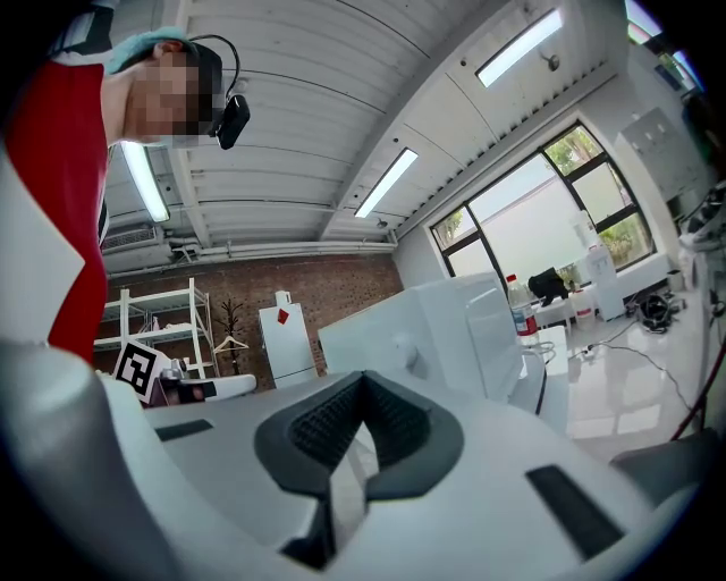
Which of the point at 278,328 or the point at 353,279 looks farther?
the point at 353,279

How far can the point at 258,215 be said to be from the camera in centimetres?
208.1

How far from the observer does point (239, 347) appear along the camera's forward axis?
5.749ft

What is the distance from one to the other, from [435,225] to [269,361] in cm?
370.6

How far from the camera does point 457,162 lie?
82.70 inches

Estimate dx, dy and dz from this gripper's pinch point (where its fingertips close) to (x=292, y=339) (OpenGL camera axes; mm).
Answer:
(-851, -535, -1795)

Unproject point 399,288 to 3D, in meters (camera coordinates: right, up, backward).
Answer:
(0.805, 0.036, -3.841)

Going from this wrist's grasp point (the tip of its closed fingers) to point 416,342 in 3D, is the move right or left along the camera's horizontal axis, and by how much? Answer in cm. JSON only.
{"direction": "right", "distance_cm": 6.5}

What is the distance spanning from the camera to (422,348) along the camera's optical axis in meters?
0.177

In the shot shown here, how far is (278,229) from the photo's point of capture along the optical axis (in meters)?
2.534

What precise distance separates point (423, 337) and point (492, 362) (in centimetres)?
14.3

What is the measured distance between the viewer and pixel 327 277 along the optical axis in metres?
3.063

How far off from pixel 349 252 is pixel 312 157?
197.8cm

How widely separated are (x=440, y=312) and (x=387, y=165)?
2.456 m

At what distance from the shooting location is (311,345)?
2542mm

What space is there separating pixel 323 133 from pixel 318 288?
2242mm

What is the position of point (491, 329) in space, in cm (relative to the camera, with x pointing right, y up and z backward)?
(20.5, -6.3, -23.5)

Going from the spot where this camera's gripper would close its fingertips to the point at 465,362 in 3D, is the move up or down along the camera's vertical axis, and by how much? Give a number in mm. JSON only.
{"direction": "down", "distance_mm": 33}

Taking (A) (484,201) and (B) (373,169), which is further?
(A) (484,201)

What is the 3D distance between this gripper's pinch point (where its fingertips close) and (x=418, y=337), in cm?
9.9

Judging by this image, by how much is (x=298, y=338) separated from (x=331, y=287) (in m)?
1.277

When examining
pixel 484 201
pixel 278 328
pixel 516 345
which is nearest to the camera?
pixel 516 345

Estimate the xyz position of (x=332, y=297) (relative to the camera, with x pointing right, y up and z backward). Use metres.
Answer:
(-0.557, -0.133, -2.988)

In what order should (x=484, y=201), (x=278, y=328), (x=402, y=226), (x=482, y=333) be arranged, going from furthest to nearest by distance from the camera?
(x=402, y=226) > (x=484, y=201) > (x=278, y=328) > (x=482, y=333)

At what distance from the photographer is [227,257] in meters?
2.092

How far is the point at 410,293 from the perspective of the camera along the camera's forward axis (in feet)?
0.610
